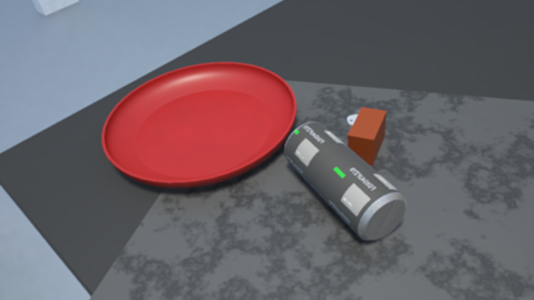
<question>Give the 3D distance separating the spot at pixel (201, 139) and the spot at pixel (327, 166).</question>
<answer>~190 mm</answer>
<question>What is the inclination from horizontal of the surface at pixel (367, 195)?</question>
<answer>~21°</answer>
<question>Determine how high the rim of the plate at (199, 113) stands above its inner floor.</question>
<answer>~24 mm</answer>
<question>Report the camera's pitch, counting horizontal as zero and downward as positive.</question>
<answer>~40°</answer>
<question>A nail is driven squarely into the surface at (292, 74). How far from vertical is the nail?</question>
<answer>~0°</answer>
